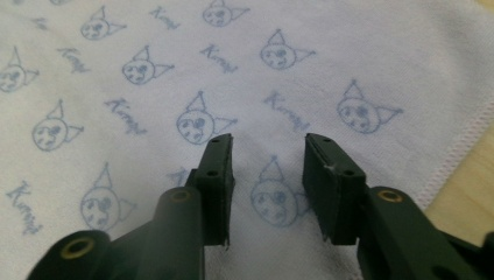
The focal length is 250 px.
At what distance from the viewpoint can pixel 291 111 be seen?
12.6 cm

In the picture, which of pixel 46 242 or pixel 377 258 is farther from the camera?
pixel 46 242

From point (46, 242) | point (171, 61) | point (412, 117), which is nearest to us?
point (46, 242)

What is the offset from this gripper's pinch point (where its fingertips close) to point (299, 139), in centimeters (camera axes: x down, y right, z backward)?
(-0.7, 1.5, -0.2)

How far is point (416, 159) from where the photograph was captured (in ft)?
0.379

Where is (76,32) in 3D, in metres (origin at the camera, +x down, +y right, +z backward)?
(-0.076, -0.121, -0.178)

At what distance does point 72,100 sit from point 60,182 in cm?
5.5

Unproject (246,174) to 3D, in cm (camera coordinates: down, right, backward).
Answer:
(1.5, 0.0, -10.7)

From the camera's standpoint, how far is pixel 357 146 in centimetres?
11.5

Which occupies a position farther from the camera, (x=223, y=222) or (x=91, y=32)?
(x=91, y=32)

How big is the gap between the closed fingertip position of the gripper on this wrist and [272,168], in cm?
0.9

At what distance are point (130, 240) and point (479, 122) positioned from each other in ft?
0.499

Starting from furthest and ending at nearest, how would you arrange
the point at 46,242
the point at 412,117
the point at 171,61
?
the point at 171,61 > the point at 412,117 > the point at 46,242

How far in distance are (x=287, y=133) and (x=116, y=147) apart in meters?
0.084

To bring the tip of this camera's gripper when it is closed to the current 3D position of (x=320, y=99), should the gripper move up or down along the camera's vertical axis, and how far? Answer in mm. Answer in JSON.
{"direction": "up", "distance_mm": 28}

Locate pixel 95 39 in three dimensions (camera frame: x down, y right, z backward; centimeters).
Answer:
(-6.9, -10.4, -17.3)

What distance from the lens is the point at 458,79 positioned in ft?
0.425

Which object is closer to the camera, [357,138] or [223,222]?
[223,222]

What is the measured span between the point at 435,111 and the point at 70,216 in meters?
0.175

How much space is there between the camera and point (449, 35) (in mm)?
142

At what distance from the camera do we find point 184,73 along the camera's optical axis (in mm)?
152

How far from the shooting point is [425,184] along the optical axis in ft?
0.358

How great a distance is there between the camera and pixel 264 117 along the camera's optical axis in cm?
12.4

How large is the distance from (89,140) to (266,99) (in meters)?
0.094

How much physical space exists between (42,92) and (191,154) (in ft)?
0.379

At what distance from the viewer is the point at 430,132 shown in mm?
120

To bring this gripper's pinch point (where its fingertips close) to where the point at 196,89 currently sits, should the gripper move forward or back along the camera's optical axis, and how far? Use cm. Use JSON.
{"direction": "forward", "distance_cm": 3.0}
